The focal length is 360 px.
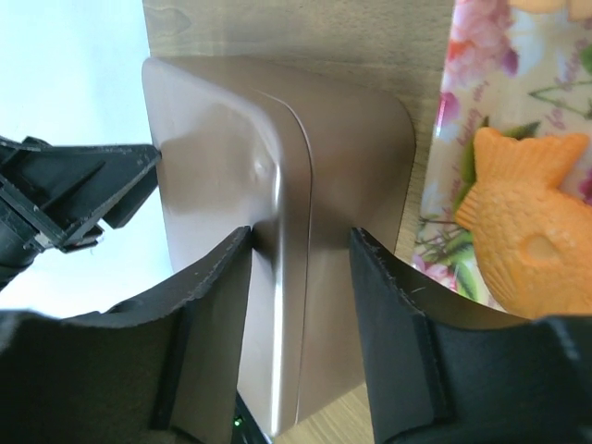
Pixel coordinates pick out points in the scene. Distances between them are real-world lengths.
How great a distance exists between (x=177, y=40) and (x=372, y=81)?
270 mm

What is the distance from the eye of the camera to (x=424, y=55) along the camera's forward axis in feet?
0.421

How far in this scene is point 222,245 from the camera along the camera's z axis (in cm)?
13.4

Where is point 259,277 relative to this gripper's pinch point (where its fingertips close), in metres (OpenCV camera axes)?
(-0.016, 0.006, 0.004)

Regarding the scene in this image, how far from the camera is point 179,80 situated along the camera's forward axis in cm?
19.3

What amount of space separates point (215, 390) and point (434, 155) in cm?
10.0

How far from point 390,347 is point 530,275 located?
0.155 ft

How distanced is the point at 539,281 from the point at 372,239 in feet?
0.181

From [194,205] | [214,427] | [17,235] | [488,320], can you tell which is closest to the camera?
[488,320]

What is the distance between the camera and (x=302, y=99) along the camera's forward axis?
0.143m

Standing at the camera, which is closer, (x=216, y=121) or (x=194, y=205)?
(x=216, y=121)

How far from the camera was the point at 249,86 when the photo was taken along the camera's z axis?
0.157 metres

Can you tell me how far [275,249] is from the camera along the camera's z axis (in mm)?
136

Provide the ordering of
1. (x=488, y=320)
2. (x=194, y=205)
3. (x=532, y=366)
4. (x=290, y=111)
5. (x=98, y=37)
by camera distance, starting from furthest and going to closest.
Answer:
1. (x=98, y=37)
2. (x=194, y=205)
3. (x=290, y=111)
4. (x=488, y=320)
5. (x=532, y=366)

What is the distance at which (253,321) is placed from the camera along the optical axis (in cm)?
17.1

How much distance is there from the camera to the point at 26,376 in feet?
0.117

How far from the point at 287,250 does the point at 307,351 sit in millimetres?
59

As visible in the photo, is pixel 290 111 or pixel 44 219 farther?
pixel 44 219

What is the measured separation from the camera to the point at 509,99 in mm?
104

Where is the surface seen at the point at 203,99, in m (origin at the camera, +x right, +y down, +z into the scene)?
(-0.045, -0.059, 0.169)

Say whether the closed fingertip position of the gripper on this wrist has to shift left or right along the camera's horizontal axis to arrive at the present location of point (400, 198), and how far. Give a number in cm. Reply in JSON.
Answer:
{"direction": "right", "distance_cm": 4.5}

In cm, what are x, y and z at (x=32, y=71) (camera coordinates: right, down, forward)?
(-33.5, -19.2, 44.8)

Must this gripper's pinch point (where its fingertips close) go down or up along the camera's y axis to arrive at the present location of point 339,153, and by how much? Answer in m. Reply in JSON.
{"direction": "up", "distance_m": 0.043}

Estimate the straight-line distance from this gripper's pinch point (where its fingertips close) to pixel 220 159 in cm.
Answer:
6.0

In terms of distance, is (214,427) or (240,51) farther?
(240,51)

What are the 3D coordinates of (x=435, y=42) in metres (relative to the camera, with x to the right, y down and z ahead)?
(0.047, -0.063, 0.124)

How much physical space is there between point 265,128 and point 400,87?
5.7cm
